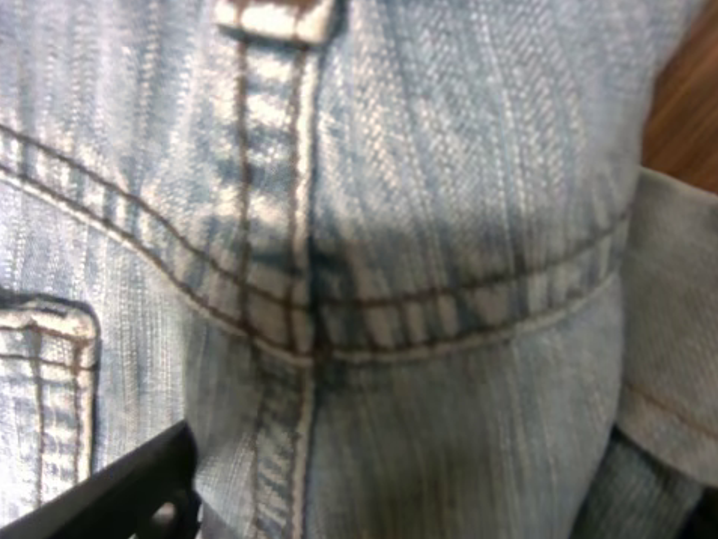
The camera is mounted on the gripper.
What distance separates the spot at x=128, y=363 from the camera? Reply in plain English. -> It's roughly 9.7 centimetres from the lens.
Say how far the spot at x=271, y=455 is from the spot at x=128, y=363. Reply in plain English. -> It comes to 4.0 centimetres.
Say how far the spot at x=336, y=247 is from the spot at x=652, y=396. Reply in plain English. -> Somewhere around 4.5 centimetres.
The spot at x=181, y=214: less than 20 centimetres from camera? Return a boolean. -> True
